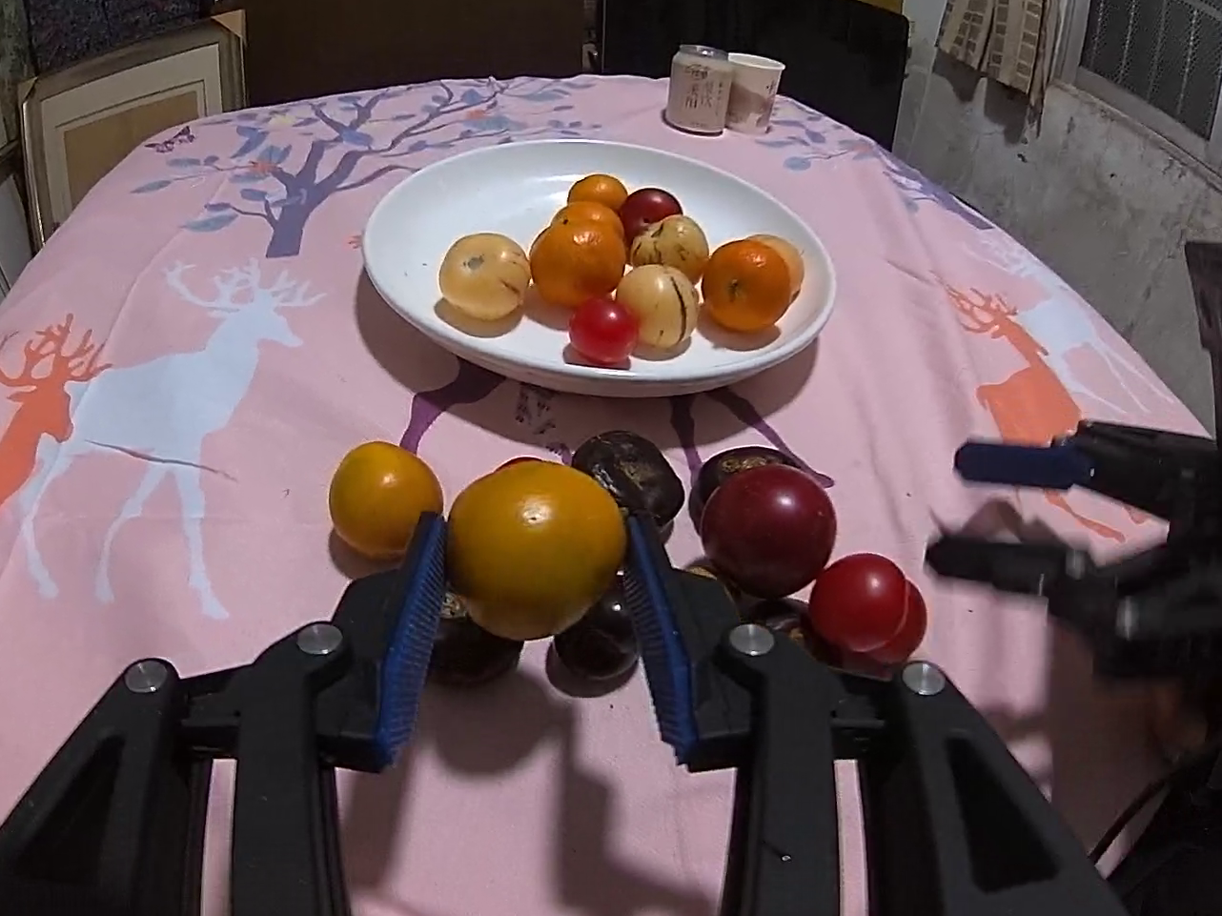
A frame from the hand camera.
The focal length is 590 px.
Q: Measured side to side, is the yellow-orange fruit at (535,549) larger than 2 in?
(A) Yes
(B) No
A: B
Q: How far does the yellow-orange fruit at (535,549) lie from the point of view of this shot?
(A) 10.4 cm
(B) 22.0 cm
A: A
